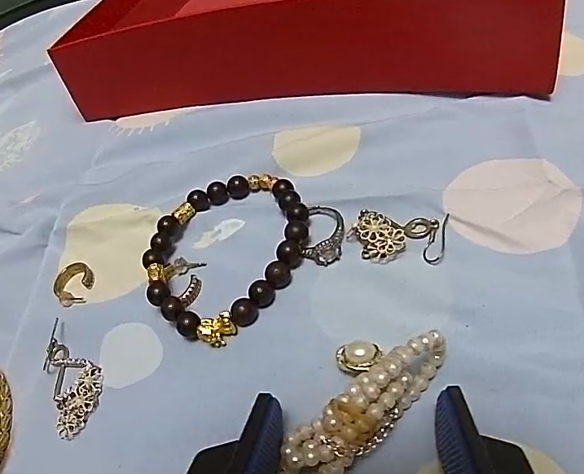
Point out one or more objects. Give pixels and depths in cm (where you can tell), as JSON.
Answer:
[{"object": "red tray", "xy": [322, 31], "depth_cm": 19.1}, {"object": "silver drop earring", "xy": [73, 384], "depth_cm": 15.1}, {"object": "pearl bracelet", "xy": [356, 433]}, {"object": "dark bead bracelet", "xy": [224, 257]}, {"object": "small gold hoop earring", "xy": [73, 283]}]

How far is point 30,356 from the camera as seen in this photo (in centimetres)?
16.3

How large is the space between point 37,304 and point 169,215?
0.065 m

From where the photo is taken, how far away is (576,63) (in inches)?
7.93

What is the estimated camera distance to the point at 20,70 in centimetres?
36.5

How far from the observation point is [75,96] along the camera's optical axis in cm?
24.4

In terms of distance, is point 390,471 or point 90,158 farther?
point 90,158

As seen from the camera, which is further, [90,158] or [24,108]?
[24,108]

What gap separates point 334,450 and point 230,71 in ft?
0.547

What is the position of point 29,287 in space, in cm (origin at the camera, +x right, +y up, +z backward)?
(-10.9, -1.9, -18.6)

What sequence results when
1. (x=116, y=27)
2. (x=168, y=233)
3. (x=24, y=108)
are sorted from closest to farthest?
1. (x=168, y=233)
2. (x=116, y=27)
3. (x=24, y=108)

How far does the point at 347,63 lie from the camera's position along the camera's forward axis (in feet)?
0.659

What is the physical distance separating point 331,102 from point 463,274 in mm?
105

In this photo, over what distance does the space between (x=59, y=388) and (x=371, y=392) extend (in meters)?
0.106

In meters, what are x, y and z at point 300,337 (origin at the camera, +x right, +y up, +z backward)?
(0.002, -0.029, -0.143)

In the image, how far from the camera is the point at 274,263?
0.512 ft

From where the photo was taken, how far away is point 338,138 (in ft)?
0.642

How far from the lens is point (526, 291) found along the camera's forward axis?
13.4 cm
